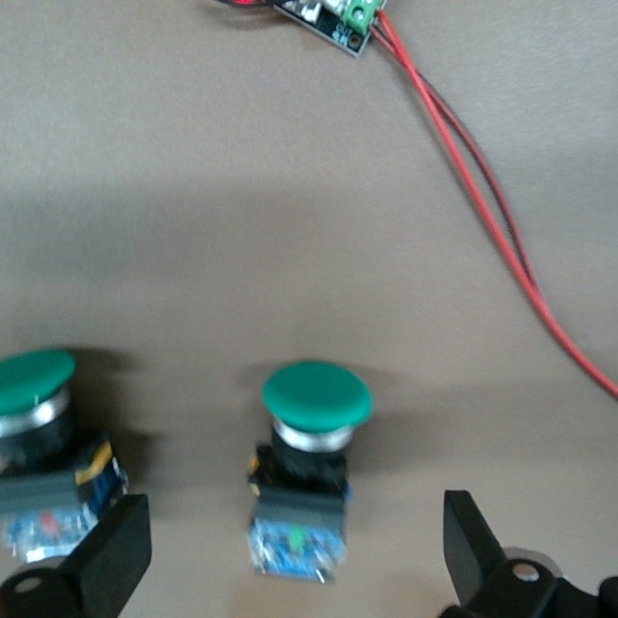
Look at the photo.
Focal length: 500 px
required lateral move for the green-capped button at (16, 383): left
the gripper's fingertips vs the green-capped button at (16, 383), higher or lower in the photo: lower
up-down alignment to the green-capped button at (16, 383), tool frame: 4 cm up
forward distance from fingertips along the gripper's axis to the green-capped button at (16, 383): 1 cm
